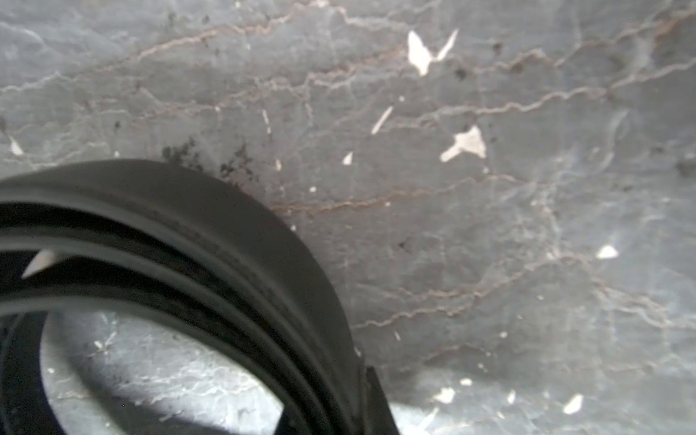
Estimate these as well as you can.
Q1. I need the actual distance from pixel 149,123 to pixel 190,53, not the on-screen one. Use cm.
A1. ~2.3 cm

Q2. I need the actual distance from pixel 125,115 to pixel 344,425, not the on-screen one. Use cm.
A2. ~9.7 cm

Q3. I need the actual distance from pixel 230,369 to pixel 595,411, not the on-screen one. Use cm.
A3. ~11.4 cm

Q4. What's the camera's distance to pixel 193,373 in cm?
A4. It's roughly 10.3 cm from the lens.

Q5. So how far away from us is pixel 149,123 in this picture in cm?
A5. About 8.4 cm from the camera.

